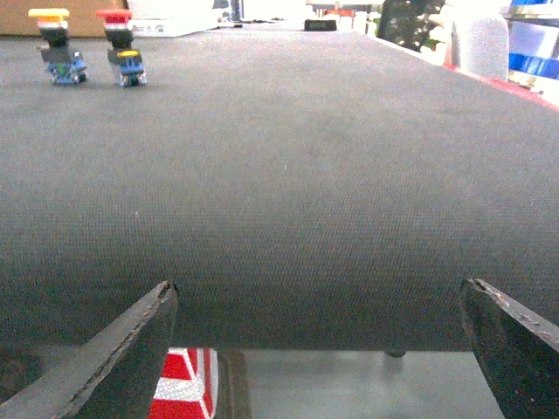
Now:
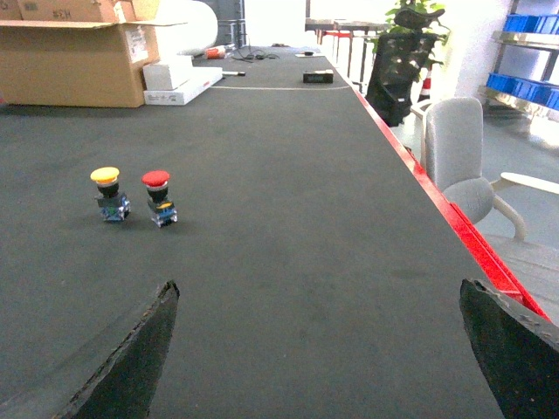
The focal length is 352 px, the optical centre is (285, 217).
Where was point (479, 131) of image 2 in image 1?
[505, 54]
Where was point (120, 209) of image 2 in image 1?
[73, 67]
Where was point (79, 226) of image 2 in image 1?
[17, 87]
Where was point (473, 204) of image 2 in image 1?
hidden
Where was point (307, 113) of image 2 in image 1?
[310, 39]
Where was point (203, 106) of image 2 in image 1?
[194, 37]
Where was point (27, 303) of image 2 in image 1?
out of view
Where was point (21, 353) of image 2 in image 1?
out of view
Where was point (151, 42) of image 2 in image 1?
out of view
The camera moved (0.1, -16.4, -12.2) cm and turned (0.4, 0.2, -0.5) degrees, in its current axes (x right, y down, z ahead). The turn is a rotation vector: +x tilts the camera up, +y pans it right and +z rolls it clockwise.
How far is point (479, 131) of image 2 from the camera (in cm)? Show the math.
Same point in image 1: (505, 54)
Lens distortion: small
Corrected for the turn = (505, 54) rotated by (-0.4, -0.2, 0.5) degrees = (504, 59)
Shift in y = 59 - 131 = -72 px
Pixels from centre = 59 - 217 = -158 px
Depth = (focal length · move down - pixels from centre · move ahead) / shift = (352 · (-16.4) - (-158) · (-12.2)) / (-72) = (-5772.8 - 1927.6) / (-72) = -7700.4 / (-72) = 106.9 cm
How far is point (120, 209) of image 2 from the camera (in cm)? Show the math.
Same point in image 1: (73, 67)
Lens distortion: small
Corrected for the turn = (73, 67) rotated by (-0.4, -0.2, 0.5) degrees = (73, 68)
Shift in y = 68 - 209 = -141 px
Pixels from centre = 68 - 217 = -149 px
Depth = (focal length · move down - pixels from centre · move ahead) / shift = (352 · (-16.4) - (-149) · (-12.2)) / (-141) = (-5772.8 - 1817.8) / (-141) = -7590.6 / (-141) = 53.8 cm
